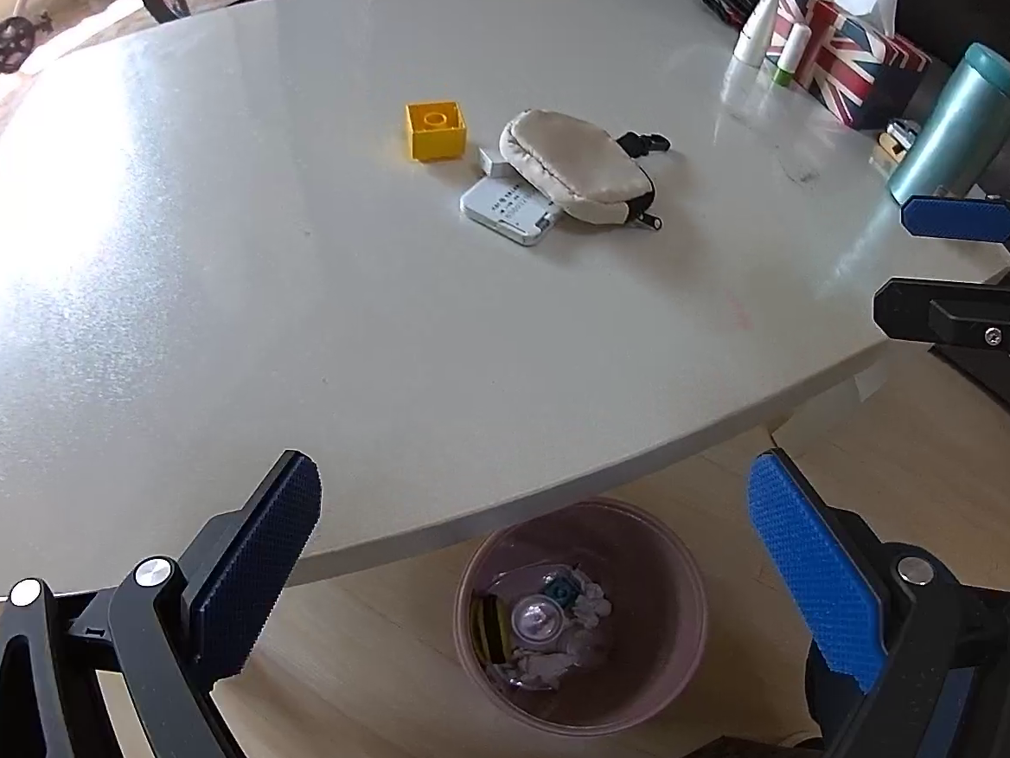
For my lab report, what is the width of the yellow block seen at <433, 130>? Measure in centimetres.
3 cm
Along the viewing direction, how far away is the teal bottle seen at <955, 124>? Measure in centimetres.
Roughly 29 cm.
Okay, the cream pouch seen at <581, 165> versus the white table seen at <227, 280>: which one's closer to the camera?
The white table sits closer.
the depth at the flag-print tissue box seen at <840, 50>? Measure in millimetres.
410 mm from the camera.
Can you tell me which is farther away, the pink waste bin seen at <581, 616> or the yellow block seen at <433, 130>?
The pink waste bin is further.
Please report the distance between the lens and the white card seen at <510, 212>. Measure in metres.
The white card seen at <510, 212> sits about 0.27 m away.
